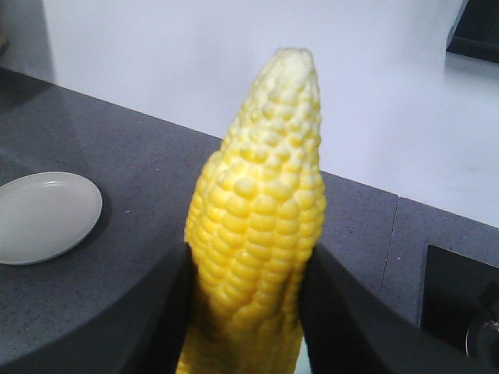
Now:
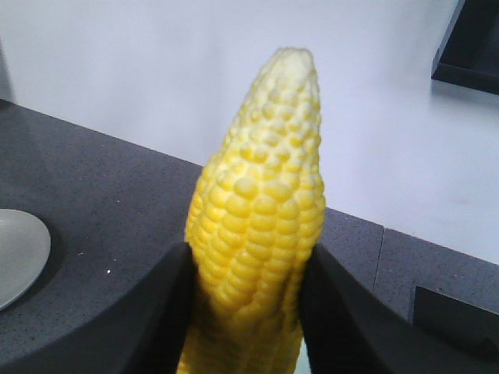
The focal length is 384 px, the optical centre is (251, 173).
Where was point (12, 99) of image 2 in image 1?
[54, 80]
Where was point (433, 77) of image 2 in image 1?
[448, 50]
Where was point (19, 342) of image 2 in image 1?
[79, 280]
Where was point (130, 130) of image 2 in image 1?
[164, 108]
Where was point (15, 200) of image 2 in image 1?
[65, 166]
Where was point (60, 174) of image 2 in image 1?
[102, 146]
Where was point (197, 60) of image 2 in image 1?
[232, 41]
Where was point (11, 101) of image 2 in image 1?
[53, 82]
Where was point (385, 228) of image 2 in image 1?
[399, 197]
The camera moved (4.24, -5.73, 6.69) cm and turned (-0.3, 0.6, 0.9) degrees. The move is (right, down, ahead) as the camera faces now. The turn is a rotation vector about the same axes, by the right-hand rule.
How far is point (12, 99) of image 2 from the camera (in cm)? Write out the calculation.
Same point in image 1: (54, 80)
Lens distortion: small
Corrected for the turn = (54, 80) rotated by (0.3, -0.6, -0.9) degrees = (47, 81)
Parallax in x = 47 - 12 = 35 px
Pixels from centre = 47 - 251 = -204 px
Depth = (focal length * move right - pixels from centre * move ahead) / parallax = (384 * 4.24 - (-204) * 6.69) / 35 = (1628.16 - (-1364.76)) / 35 = 2992.92 / 35 = 85.5 cm
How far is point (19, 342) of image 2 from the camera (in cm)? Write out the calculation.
Same point in image 1: (79, 280)
Lens distortion: small
Corrected for the turn = (79, 280) rotated by (0.3, -0.6, -0.9) degrees = (76, 281)
Parallax in y = 281 - 342 = -61 px
Pixels from centre = 281 - 173 = 108 px
Depth = (focal length * move down - pixels from centre * move ahead) / parallax = (384 * (-5.73) - 108 * 6.69) / (-61) = (-2200.32 - 722.52) / (-61) = -2922.84 / (-61) = 47.9 cm
